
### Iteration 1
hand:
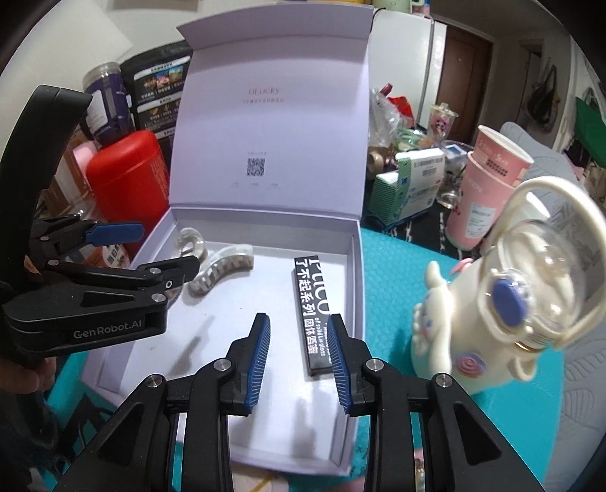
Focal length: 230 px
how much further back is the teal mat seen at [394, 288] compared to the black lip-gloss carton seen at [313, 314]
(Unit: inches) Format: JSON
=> {"answer_in": 1.6}
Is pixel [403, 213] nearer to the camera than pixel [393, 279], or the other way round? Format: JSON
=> {"answer": "pixel [393, 279]"}
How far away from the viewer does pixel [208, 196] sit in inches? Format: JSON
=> {"answer_in": 9.3}

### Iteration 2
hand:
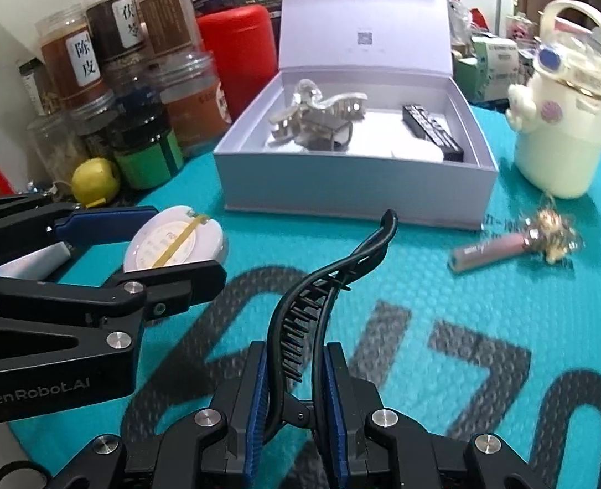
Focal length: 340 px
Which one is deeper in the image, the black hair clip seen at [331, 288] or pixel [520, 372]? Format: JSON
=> {"answer": "pixel [520, 372]"}
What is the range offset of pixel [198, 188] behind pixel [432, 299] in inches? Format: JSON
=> {"answer_in": 4.6}
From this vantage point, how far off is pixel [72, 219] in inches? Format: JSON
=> {"answer_in": 5.4}
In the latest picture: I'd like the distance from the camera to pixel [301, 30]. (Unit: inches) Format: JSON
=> {"answer_in": 15.2}

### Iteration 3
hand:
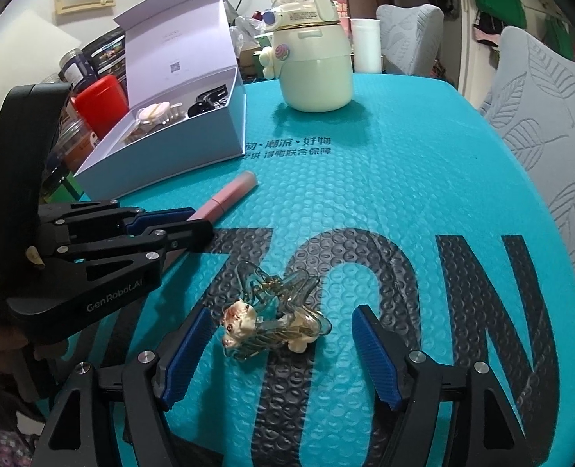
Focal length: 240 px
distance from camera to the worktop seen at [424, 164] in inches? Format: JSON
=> {"answer_in": 7.4}
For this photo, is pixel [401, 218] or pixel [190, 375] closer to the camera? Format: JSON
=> {"answer": "pixel [190, 375]"}
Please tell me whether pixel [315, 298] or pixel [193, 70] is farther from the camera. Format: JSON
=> {"answer": "pixel [193, 70]"}

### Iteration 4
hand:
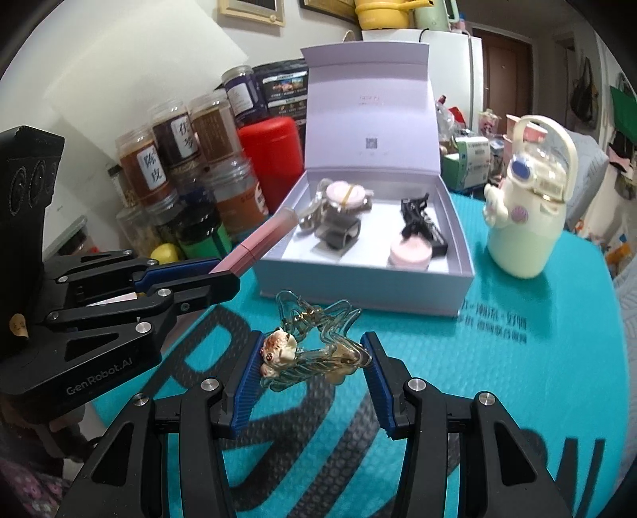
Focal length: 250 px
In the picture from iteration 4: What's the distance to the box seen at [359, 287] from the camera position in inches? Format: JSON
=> {"answer_in": 9.0}
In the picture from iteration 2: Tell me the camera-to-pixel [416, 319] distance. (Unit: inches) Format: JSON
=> {"answer_in": 7.9}
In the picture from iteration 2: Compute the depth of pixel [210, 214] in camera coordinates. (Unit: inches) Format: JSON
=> {"answer_in": 11.6}
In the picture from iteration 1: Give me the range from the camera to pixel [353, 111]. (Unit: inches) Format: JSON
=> {"answer_in": 7.7}
